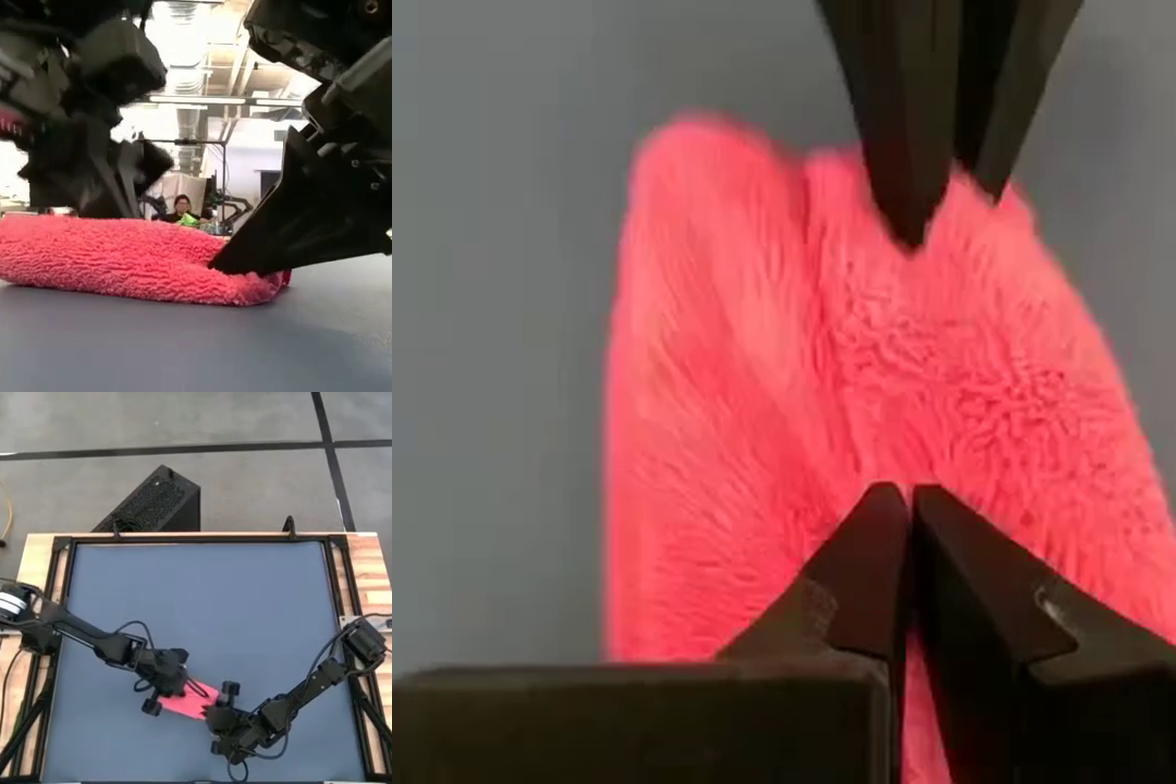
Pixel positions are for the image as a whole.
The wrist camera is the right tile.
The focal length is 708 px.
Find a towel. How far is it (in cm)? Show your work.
Location: (791, 373)
Opposite edges: (605, 388), (1123, 387)
Size in pixels = √((1123 − 605)² + (388 − 387)²) = 518 px
Actual size ≈ 9.4 cm
Depth = focal length × actual size ÷ size in pixels = 708 × 9.4 ÷ 518 = 12.8 cm
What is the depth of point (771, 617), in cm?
6.6
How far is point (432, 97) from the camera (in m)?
0.16
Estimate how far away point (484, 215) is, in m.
0.15
